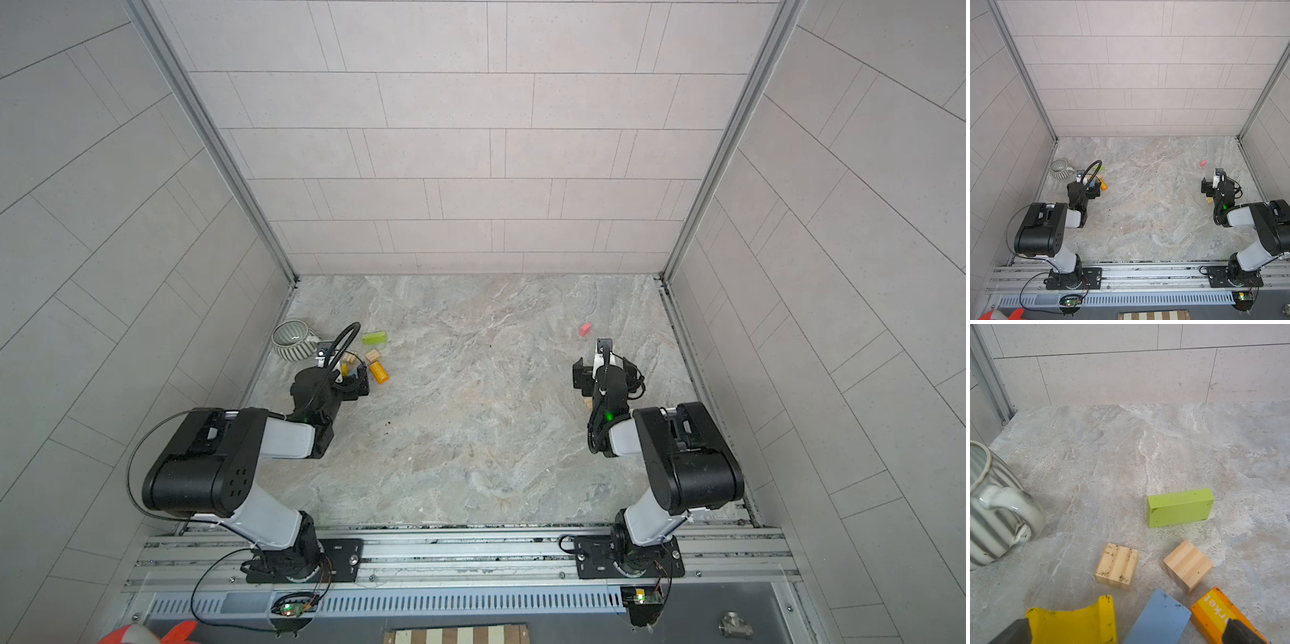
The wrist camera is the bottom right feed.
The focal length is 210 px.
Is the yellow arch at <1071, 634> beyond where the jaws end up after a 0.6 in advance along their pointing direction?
yep
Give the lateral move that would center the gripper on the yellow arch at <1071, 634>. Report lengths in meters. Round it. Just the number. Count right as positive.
-0.04
